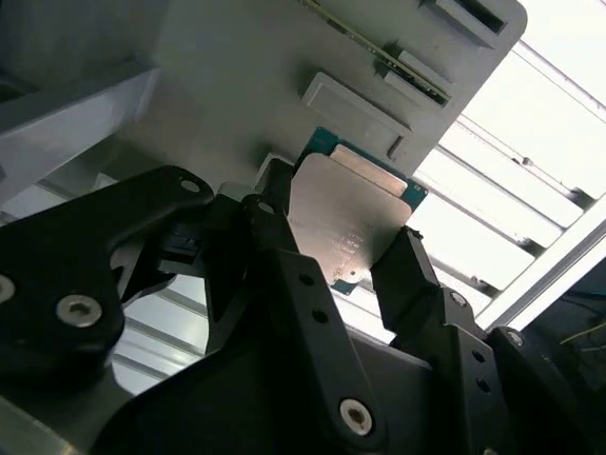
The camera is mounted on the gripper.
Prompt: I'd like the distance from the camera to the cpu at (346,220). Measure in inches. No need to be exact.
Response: 6 in

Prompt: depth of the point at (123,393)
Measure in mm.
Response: 63 mm

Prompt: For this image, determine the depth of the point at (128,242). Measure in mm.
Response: 84 mm

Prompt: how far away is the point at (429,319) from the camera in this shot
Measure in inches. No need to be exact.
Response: 4 in

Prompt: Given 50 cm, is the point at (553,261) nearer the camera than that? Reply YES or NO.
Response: YES

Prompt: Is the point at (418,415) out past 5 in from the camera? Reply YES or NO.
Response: NO

